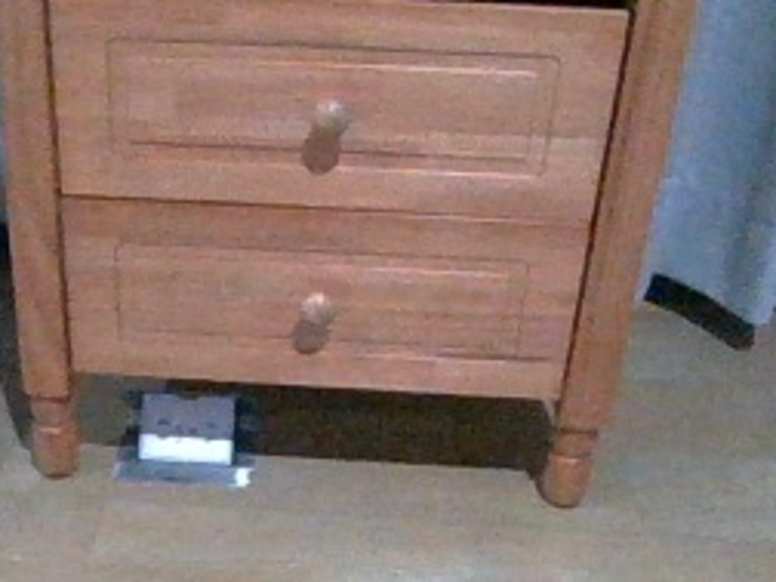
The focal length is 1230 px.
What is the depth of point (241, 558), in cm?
93.2
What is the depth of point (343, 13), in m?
0.782
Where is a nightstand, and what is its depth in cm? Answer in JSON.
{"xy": [346, 53], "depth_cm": 79.3}
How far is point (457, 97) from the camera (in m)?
0.798
